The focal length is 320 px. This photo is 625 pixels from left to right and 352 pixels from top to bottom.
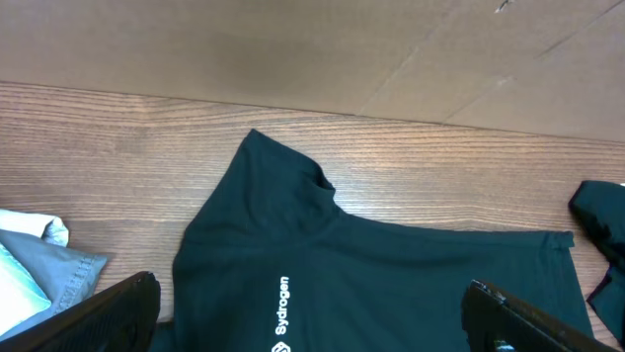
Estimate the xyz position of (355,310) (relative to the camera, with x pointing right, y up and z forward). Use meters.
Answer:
(0.054, -0.169, 0.399)

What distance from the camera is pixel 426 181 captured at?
0.477 metres

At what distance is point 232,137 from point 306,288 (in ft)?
0.713

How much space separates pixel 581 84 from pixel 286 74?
36.3 cm

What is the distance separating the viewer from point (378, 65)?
0.354m

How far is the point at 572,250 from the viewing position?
496 mm

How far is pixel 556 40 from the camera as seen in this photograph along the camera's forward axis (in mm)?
310

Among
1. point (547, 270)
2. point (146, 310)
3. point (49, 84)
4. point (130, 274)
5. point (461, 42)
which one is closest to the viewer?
point (146, 310)

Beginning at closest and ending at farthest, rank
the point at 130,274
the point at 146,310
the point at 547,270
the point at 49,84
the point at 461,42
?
the point at 146,310 < the point at 461,42 < the point at 130,274 < the point at 49,84 < the point at 547,270

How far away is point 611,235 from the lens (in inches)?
18.95

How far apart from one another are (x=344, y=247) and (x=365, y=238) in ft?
0.108

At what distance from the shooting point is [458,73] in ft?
1.214

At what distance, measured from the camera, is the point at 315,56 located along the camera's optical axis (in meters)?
0.340

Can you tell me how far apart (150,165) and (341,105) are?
261mm

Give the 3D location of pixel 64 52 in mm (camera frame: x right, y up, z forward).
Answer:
(-258, 128, 332)

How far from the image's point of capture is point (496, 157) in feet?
1.699

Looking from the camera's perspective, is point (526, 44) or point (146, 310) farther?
point (526, 44)

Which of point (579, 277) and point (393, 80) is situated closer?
point (393, 80)

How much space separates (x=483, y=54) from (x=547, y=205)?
322 mm

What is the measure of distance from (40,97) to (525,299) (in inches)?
27.59

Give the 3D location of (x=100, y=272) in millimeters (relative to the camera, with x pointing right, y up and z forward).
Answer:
(-236, -107, 353)

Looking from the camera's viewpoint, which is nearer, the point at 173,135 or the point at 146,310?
the point at 146,310

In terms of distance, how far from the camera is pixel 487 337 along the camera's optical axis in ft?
0.272
